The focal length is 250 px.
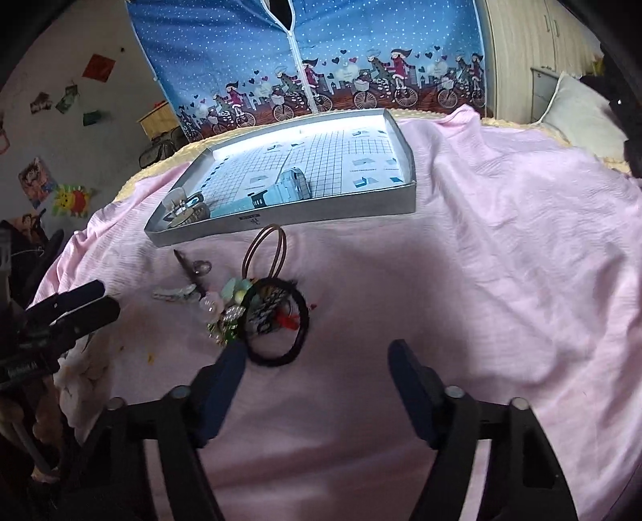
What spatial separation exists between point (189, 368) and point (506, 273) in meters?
0.23

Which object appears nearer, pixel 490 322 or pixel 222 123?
pixel 490 322

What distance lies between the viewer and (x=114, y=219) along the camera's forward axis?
0.35 metres

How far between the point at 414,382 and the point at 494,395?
66mm

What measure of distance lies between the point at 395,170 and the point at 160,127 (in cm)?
170.4

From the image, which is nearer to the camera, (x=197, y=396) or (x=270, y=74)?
(x=197, y=396)

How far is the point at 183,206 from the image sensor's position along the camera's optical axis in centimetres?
26.0

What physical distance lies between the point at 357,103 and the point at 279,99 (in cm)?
33.9

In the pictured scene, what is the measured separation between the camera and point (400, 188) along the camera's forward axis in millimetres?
197

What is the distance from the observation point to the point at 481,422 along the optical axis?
2.26 inches

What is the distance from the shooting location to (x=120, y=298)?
20.9 cm

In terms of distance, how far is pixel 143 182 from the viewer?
37.1 cm

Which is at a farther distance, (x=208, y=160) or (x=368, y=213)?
(x=208, y=160)

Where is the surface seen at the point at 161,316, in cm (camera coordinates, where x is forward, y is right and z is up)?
(17.5, -12.9, -3.0)

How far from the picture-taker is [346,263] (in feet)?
0.63

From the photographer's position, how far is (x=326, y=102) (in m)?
0.84

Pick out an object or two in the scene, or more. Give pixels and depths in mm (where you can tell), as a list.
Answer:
- pink sheet [501,260]: 151 mm
- beaded ornament [226,308]: 166 mm
- pale clip [174,293]: 194 mm
- black hair tie [277,322]
- shallow grey tray [321,218]: 232 mm

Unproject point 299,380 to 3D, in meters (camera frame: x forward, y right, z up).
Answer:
(0.138, -0.010, -0.060)
